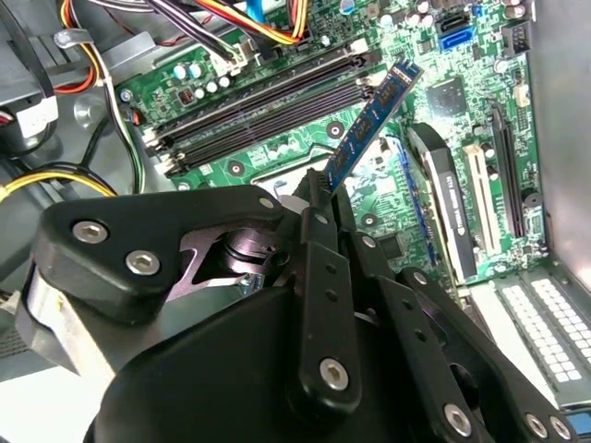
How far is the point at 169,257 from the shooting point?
0.257 ft

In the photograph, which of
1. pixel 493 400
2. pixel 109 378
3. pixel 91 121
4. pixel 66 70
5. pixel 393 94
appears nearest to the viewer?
pixel 109 378

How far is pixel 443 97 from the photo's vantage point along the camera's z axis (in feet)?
0.750

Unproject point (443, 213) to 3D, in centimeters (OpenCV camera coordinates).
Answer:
(7.9, -0.3, 19.2)

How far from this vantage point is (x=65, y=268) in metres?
0.070

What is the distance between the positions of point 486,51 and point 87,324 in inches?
9.50

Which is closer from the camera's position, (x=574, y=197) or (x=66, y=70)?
(x=66, y=70)

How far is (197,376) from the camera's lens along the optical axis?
6.3 cm

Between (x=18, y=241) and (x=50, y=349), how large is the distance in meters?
0.227

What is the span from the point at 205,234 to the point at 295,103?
0.159 m

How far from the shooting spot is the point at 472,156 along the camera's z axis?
0.234m

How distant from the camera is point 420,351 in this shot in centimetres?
8.1

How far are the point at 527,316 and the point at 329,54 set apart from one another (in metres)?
0.227

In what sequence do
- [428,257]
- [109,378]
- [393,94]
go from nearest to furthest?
1. [109,378]
2. [393,94]
3. [428,257]

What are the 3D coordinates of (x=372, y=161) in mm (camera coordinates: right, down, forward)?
(54, -40, 254)

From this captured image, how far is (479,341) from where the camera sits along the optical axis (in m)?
0.100

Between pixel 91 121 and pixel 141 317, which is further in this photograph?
pixel 91 121

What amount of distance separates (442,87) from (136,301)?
0.221 metres

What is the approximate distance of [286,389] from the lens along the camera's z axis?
0.067 metres

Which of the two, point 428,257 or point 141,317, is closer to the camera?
point 141,317

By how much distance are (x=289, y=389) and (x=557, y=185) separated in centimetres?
25.4

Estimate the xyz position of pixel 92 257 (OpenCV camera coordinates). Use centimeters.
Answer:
(-3.8, 0.7, 6.9)

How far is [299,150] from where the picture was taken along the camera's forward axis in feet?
0.831
